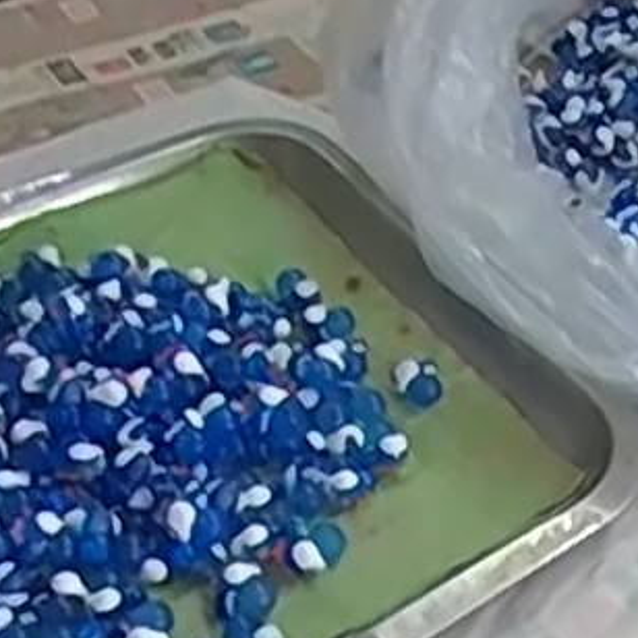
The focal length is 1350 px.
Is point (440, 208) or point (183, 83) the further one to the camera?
point (183, 83)

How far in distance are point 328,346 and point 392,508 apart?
2.66 inches

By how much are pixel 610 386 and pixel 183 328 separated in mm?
155

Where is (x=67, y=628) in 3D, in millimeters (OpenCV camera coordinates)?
(-74, 91, 413)

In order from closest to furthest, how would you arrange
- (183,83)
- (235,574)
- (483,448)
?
(235,574), (483,448), (183,83)

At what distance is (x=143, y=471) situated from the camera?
1.461ft

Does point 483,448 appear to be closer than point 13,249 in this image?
Yes

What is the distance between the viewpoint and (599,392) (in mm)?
447

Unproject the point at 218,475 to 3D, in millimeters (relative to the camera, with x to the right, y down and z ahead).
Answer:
(-32, 51, 448)

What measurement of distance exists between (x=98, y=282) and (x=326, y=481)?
0.121 metres

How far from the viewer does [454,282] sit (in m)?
0.454

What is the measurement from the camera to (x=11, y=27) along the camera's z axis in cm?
68.8

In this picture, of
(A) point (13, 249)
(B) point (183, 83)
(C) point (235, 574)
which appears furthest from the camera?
(B) point (183, 83)

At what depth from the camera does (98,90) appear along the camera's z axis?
658 millimetres

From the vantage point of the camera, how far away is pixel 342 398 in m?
0.478

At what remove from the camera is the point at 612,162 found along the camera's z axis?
1.900 feet

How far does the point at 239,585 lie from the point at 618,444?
129mm

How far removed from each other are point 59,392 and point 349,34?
0.637 ft

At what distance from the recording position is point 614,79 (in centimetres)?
59.7

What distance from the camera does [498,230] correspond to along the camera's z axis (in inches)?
18.24

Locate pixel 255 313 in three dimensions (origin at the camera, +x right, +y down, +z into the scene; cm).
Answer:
(-2.3, -0.2, 50.9)

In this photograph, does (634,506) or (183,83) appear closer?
(634,506)

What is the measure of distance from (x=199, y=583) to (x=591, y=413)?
0.463ft
